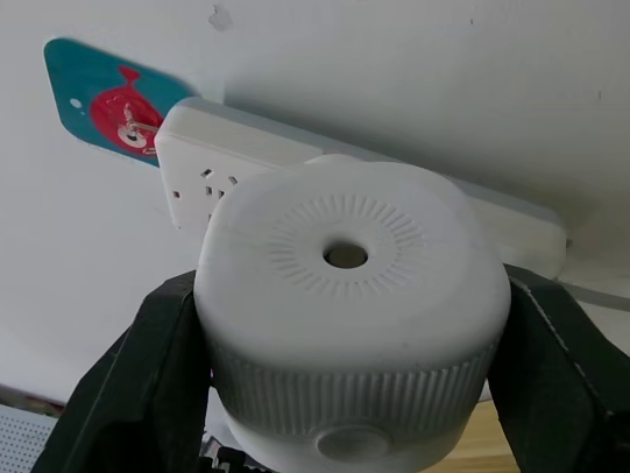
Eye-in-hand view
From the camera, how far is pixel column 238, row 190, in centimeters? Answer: I'd estimate 9.6 cm.
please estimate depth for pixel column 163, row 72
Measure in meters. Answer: Close to 0.218 m.
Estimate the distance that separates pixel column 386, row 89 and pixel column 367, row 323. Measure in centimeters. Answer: Best guess: 15.0 cm.
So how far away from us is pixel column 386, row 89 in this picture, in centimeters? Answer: Roughly 19.8 cm from the viewpoint.
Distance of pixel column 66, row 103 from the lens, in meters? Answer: That's 0.245 m.
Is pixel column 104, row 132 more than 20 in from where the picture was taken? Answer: No
